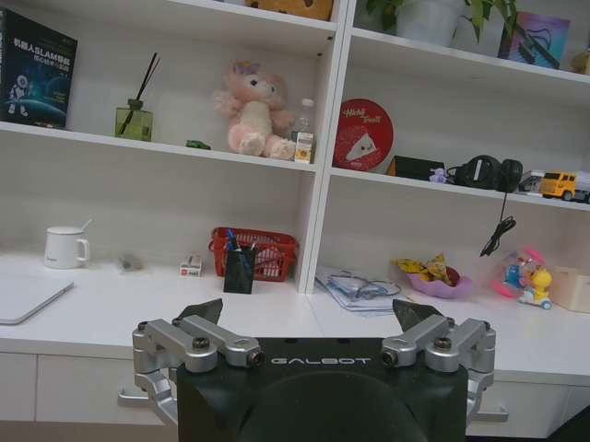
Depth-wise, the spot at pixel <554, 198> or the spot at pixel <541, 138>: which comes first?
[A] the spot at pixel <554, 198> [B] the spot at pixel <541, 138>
A
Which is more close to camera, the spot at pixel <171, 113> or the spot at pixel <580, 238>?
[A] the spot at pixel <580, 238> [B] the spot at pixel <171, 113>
B
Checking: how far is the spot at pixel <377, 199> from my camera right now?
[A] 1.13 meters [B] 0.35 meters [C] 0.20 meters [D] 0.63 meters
A
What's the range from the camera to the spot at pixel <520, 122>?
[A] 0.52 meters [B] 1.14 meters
B
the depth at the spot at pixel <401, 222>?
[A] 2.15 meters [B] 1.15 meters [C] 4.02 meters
B
